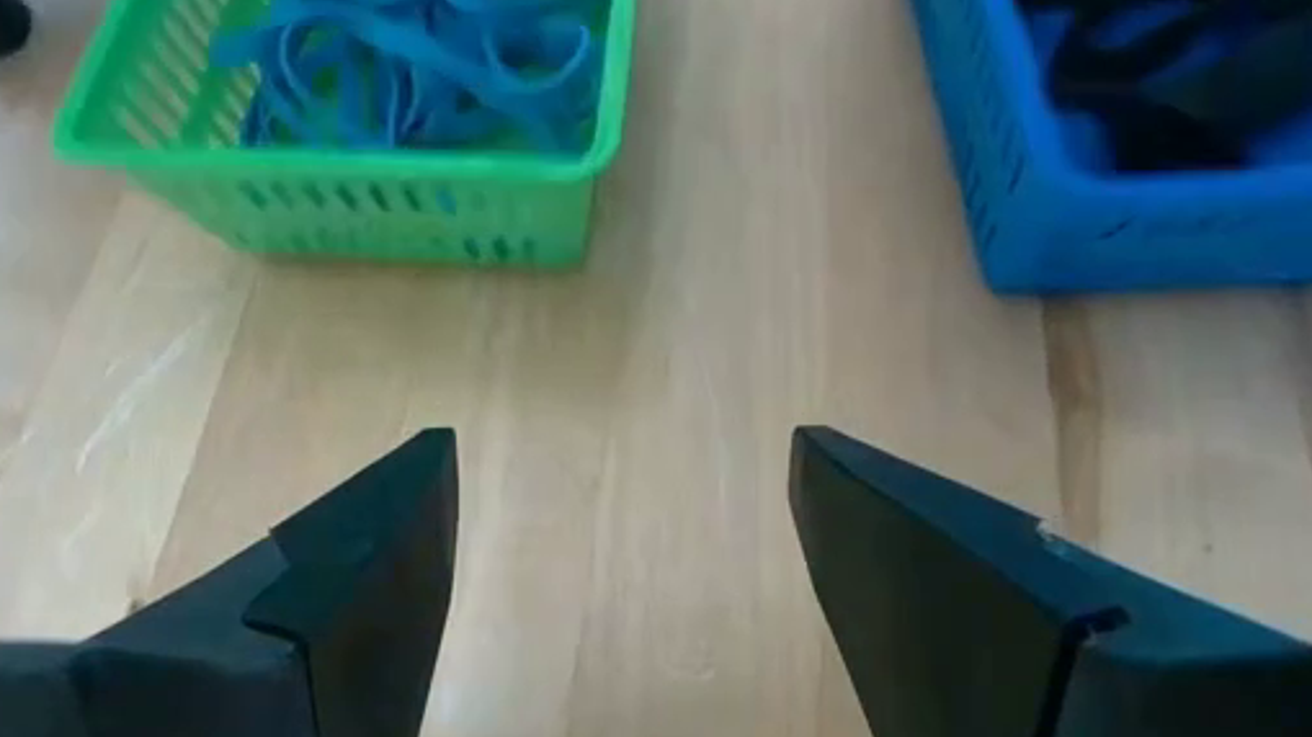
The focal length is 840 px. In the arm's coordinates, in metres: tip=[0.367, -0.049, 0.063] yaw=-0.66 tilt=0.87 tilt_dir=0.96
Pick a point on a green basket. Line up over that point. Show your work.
Green basket: pixel (454, 207)
Spot straight below the gripper: (618, 594)
Error right in the image ≈ -0.030 m
Error up in the image ≈ 0.065 m
Image right, in the arm's axes = (cos(yaw), sin(yaw)) = (cos(-0.66), sin(-0.66)) = (0.790, -0.613)
Image up, in the arm's axes = (-sin(yaw), cos(yaw)) = (0.613, 0.790)
Move = error right * image right + error up * image up = -0.030 * (0.790, -0.613) + 0.065 * (0.613, 0.790) = (0.016, 0.070) m
Goal = tip + move = (0.367, -0.049) + (0.016, 0.070) = (0.383, 0.021) m
Length of the move = sqrt(0.016^2 + 0.070^2) = 0.072 m
Lined up before moving (within 0.02 m)? 0.072 >= 0.02, so no
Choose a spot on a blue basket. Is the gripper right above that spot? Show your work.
Blue basket: pixel (1081, 225)
Spot straight below the gripper: (618, 594)
Error right in the image ≈ 0.083 m
Error up in the image ≈ 0.051 m
Image right, in the arm's axes = (cos(yaw), sin(yaw)) = (cos(-0.66), sin(-0.66)) = (0.790, -0.613)
Image up, in the arm's axes = (-sin(yaw), cos(yaw)) = (0.613, 0.790)
Move = error right * image right + error up * image up = 0.083 * (0.790, -0.613) + 0.051 * (0.613, 0.790) = (0.097, -0.011) m
Goal = tip + move = (0.367, -0.049) + (0.097, -0.011) = (0.464, -0.060) m
Length of the move = sqrt(0.097^2 + (-0.011)^2) = 0.098 m
Lined up (within 0.02 m)? 0.098 >= 0.02, so no
